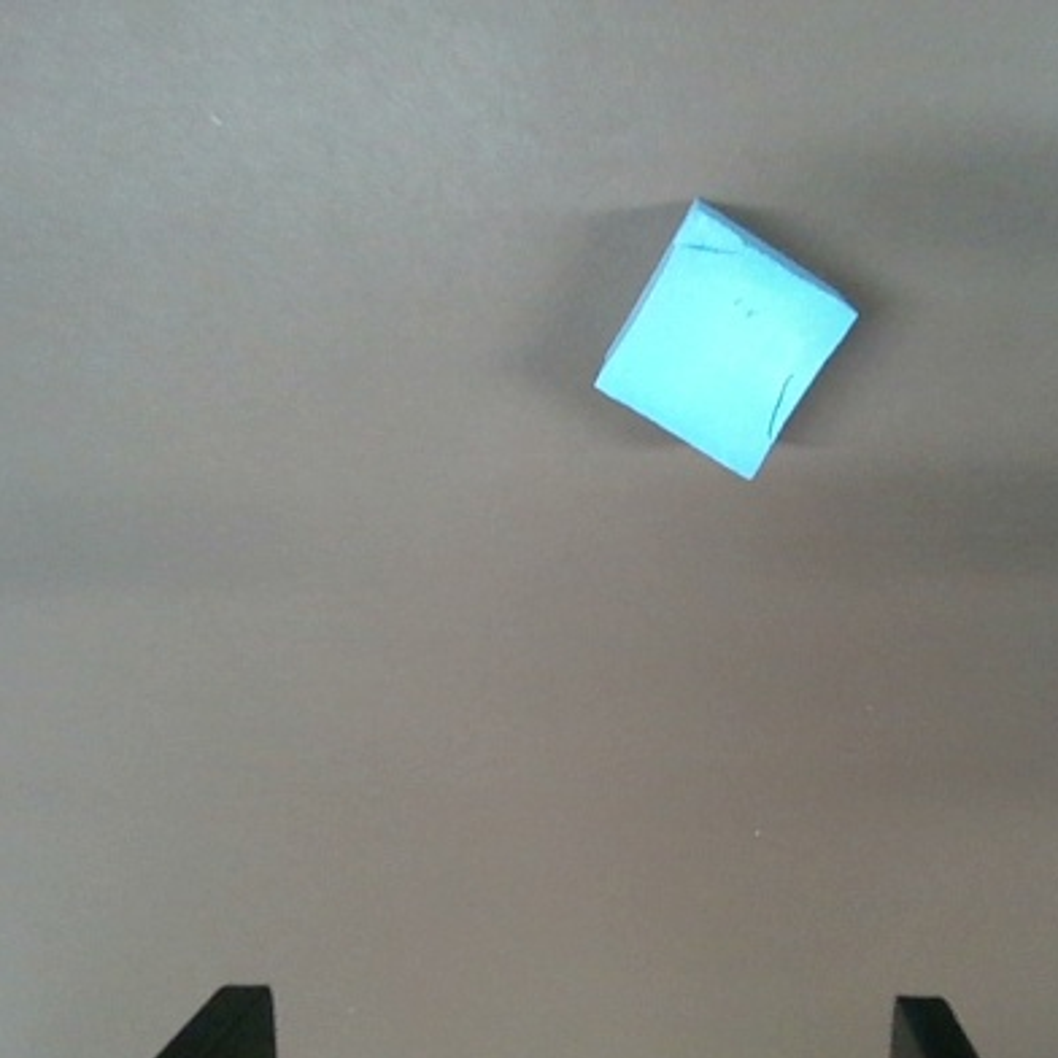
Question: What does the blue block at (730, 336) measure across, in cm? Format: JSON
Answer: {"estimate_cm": 6.0}

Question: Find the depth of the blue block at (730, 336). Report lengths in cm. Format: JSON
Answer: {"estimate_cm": 33.1}

